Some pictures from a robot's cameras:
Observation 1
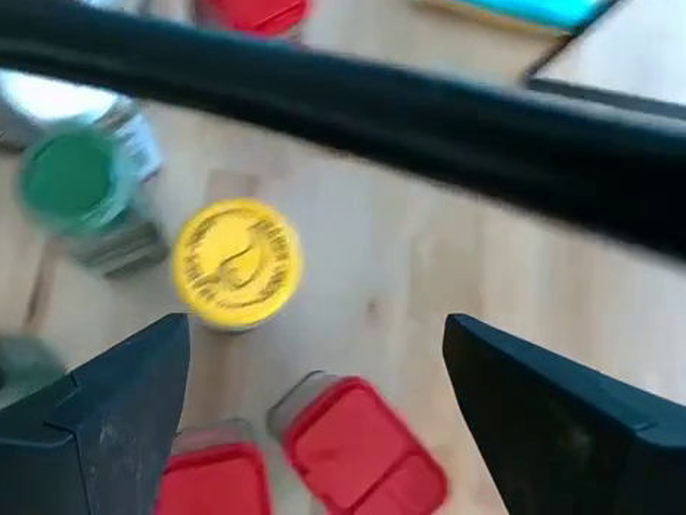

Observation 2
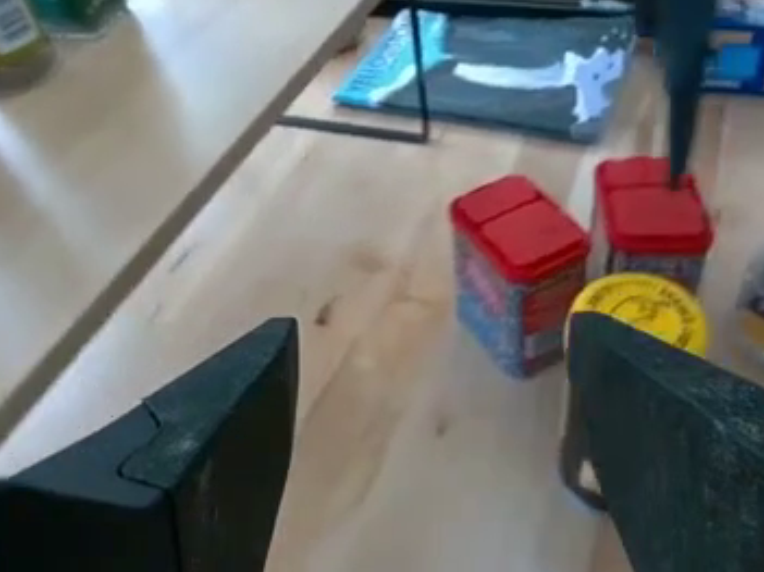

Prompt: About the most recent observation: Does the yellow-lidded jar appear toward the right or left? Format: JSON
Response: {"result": "right"}

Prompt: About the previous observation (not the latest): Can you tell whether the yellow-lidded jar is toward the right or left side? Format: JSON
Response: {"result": "left"}

